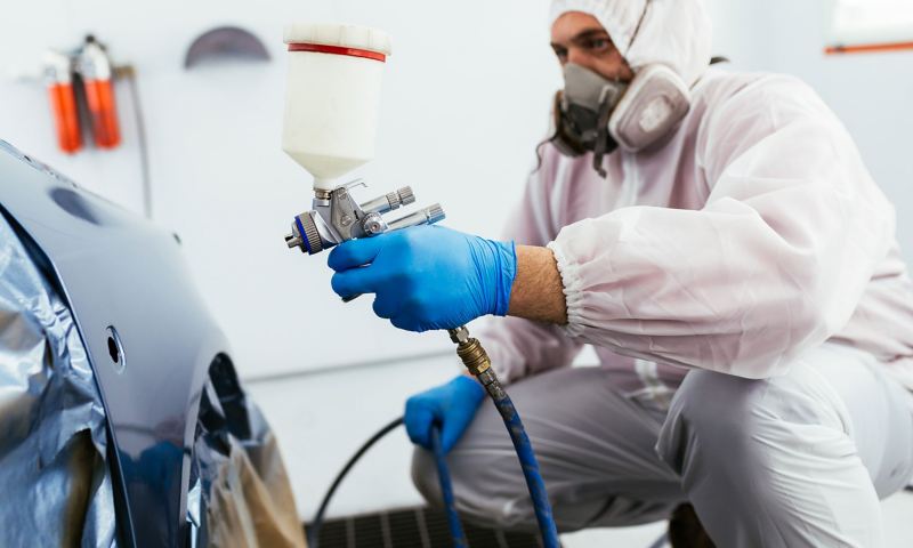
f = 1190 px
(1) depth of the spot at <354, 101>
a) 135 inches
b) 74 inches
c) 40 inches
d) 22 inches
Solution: c
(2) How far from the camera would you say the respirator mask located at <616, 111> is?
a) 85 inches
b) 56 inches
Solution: b
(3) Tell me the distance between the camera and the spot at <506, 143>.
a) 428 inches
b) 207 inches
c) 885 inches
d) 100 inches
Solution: d
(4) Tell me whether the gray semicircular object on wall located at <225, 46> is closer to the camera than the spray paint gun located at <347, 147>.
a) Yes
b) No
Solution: b
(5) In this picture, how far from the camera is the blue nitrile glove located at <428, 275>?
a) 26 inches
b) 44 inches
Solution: b
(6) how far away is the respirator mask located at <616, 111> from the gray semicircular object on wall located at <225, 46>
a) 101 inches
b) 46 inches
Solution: b
